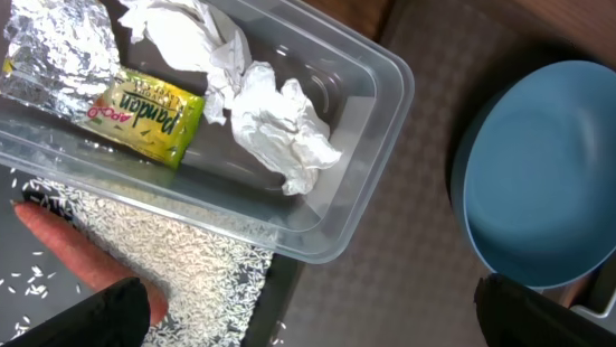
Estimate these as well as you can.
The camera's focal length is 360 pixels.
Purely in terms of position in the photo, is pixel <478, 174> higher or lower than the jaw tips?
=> higher
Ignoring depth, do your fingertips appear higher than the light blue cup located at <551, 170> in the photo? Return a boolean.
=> false
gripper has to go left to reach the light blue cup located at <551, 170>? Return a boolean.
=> false
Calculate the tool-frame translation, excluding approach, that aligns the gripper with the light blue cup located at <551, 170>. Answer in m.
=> 0.245 right, 0.093 down
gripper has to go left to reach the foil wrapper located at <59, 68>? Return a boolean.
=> true
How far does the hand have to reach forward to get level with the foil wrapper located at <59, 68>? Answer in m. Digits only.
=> 0.172
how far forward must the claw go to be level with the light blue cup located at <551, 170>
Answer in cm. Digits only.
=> 25.6
